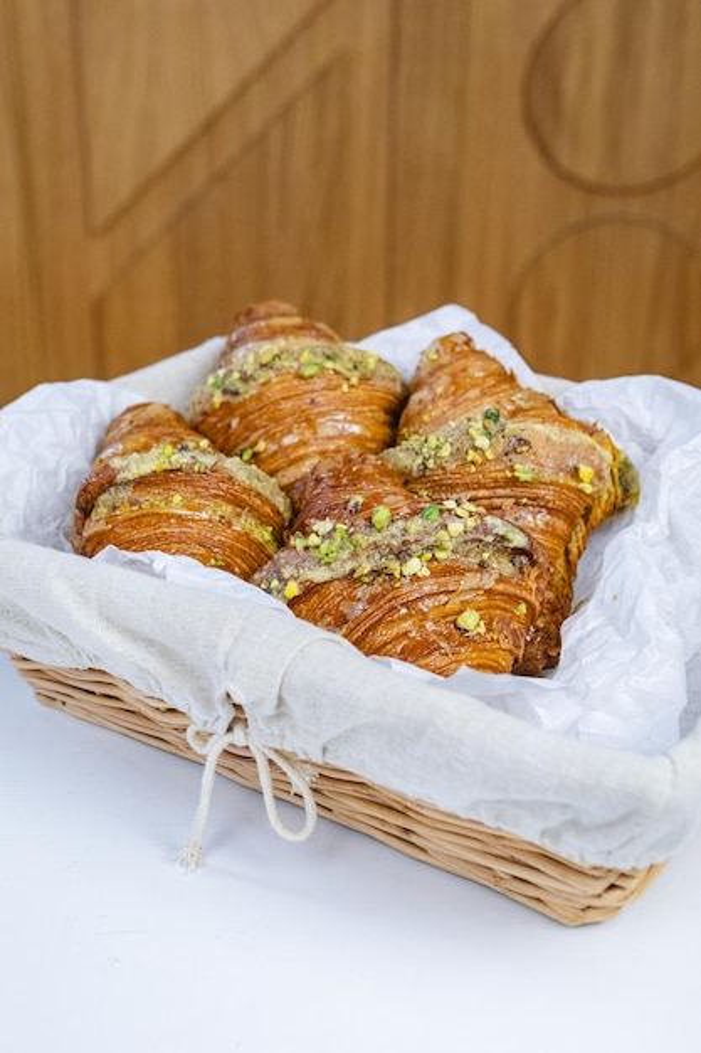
estimated width of the croissant at (511, 468): 9.4 cm
more remote of the croissant at (511, 468) and the wicker basket at (362, 808): The croissant
the cloth drawstring cord at (266, 788) observed depth: 71.0 cm
